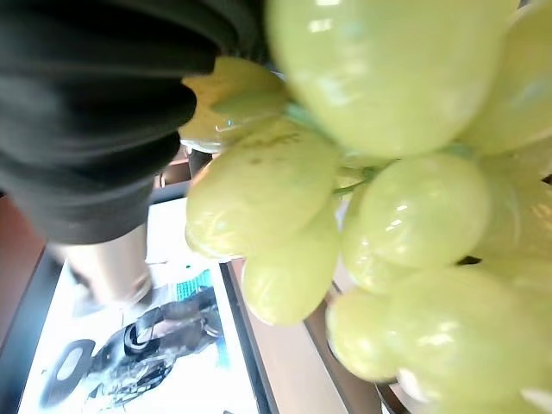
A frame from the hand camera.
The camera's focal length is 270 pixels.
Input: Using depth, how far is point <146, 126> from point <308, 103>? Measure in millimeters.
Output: Around 35mm.
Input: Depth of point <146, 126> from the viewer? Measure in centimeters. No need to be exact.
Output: Around 5cm.
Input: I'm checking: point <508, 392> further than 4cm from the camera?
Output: Yes.
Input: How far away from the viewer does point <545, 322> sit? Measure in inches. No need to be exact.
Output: Around 3in.
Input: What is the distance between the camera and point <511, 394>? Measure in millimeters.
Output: Around 88mm.
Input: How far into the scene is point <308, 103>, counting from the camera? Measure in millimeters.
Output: Around 61mm.
